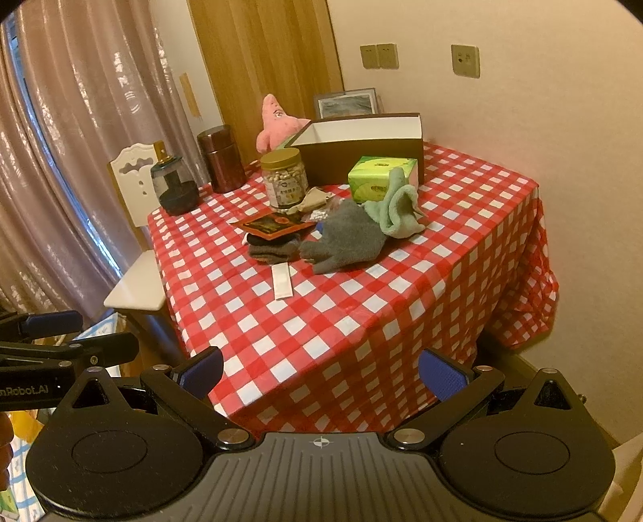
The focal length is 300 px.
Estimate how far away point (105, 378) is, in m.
0.069
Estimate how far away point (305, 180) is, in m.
0.660
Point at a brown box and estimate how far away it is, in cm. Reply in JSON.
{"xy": [331, 145], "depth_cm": 66.8}
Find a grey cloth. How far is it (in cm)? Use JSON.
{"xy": [351, 238], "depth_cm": 51.5}
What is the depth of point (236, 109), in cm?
87.2
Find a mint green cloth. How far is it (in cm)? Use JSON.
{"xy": [396, 211], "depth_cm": 48.7}
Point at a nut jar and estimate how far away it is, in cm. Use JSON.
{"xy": [284, 174], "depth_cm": 62.2}
